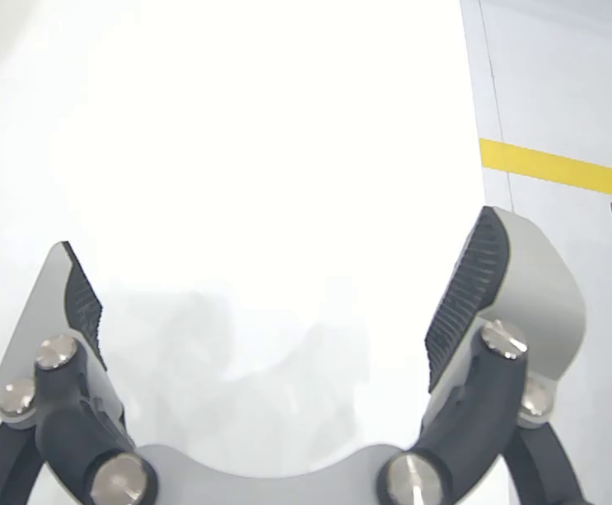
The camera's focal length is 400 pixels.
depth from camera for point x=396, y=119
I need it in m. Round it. 0.27 m
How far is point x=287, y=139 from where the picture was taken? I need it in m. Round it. 0.25 m
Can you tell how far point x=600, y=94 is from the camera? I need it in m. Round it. 1.27 m
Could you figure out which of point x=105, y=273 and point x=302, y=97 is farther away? Point x=302, y=97
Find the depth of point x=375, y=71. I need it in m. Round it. 0.28 m
